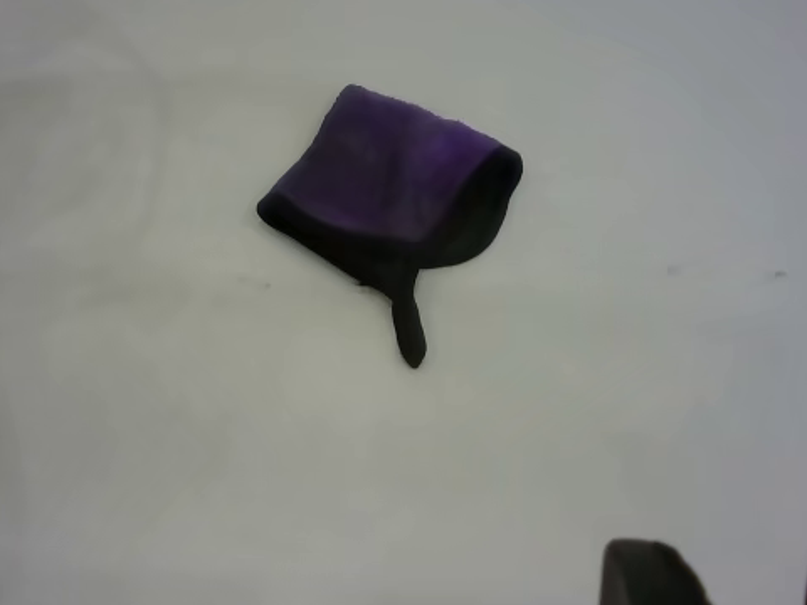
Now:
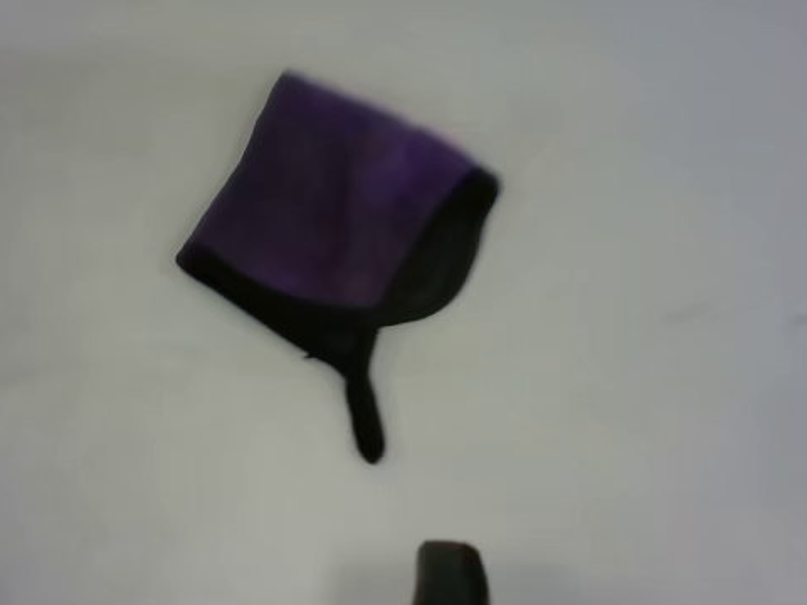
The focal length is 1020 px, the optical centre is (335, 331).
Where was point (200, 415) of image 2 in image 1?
[270, 325]
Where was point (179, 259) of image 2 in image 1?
[259, 207]
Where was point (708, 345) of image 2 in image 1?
[704, 291]
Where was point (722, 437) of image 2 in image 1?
[719, 361]
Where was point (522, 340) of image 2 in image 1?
[543, 281]
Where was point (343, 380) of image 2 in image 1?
[391, 302]
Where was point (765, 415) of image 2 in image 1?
[757, 346]
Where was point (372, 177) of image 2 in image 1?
[417, 154]
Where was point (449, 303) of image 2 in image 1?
[480, 254]
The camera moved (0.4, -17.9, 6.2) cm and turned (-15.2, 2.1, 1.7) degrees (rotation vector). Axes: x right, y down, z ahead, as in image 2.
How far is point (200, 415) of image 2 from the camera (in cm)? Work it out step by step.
Match in image 1: (270, 325)
Lens distortion: small
With the camera's turn undone = (270, 325) rotated by (15.2, -2.1, -1.7) degrees = (225, 50)
Disparity in y = 50 − 415 = -365 px
Pixels from centre = 50 − 331 = -281 px
Depth = (focal length × move down − pixels from centre × move ahead) / disparity = (1020 × (-17.9) − (-281) × 6.2) / (-365) = (-18258 − (-1742.2)) / (-365) = -16515.8 / (-365) = 45.2 cm
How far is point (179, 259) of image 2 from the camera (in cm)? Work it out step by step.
Match in image 1: (259, 207)
Lens distortion: small
With the camera's turn undone = (259, 207) rotated by (15.2, -2.1, -1.7) degrees = (206, -82)
Disparity in y = -82 − 259 = -341 px
Pixels from centre = -82 − 331 = -413 px
Depth = (focal length × move down − pixels from centre × move ahead) / disparity = (1020 × (-17.9) − (-413) × 6.2) / (-341) = (-18258 − (-2560.6)) / (-341) = -15697.4 / (-341) = 46.0 cm
